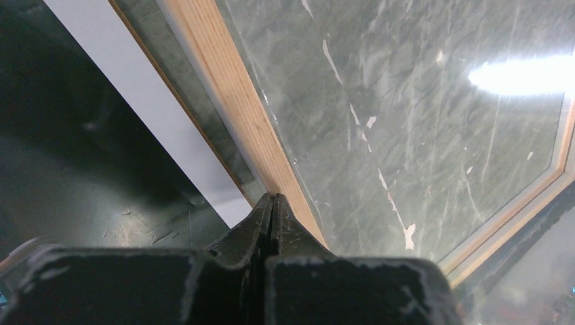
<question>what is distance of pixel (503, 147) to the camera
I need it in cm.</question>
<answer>28.0</answer>
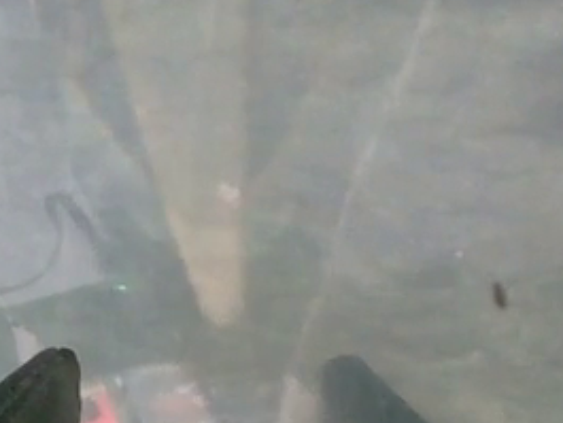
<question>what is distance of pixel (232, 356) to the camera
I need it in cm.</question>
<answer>26.0</answer>
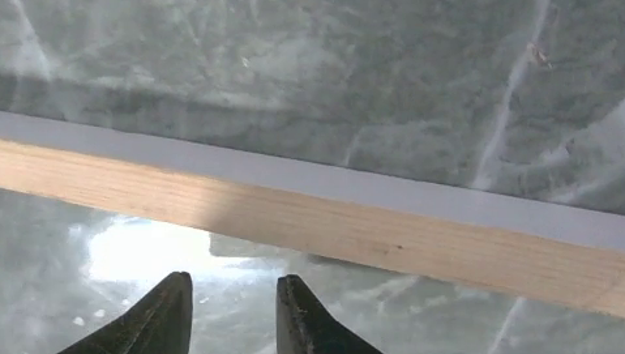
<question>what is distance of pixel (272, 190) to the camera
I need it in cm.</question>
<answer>13.6</answer>
